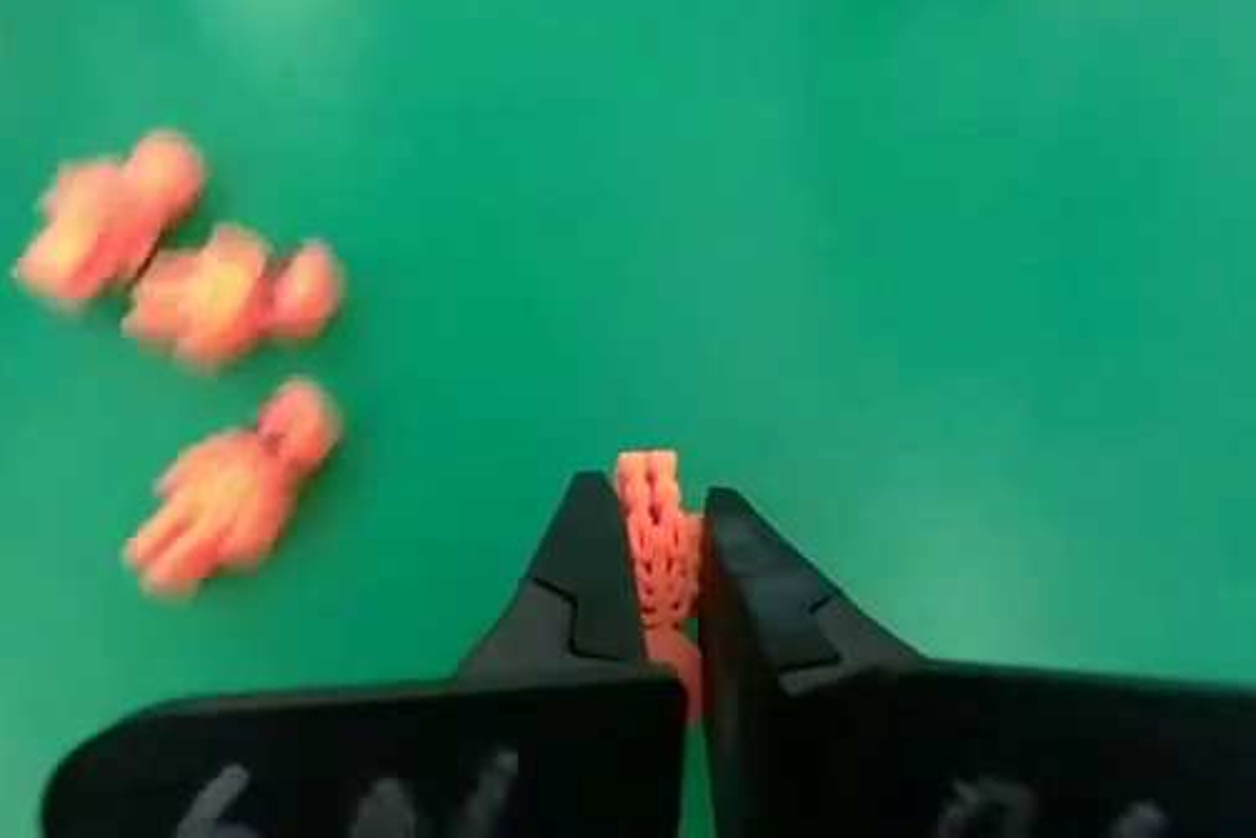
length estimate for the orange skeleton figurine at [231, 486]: 4.2 cm
